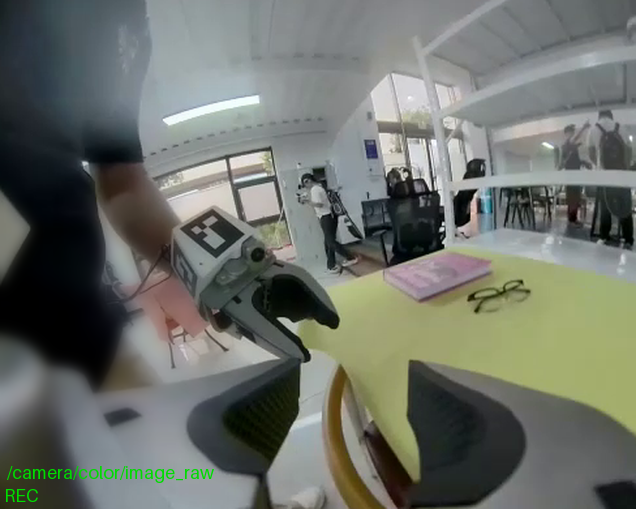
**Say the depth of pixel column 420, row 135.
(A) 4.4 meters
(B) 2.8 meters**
(A) 4.4 meters

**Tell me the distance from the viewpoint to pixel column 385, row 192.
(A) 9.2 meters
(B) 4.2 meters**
(B) 4.2 meters

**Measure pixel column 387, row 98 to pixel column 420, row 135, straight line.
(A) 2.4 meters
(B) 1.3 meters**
(B) 1.3 meters

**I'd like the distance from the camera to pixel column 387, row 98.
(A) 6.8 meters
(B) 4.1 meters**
(B) 4.1 meters

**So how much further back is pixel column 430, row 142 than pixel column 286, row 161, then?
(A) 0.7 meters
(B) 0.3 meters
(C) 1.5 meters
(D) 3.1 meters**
(A) 0.7 meters

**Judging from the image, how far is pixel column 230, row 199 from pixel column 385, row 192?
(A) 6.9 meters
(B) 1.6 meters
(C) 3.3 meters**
(C) 3.3 meters

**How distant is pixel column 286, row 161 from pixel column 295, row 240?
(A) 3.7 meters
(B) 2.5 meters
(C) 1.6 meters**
(C) 1.6 meters

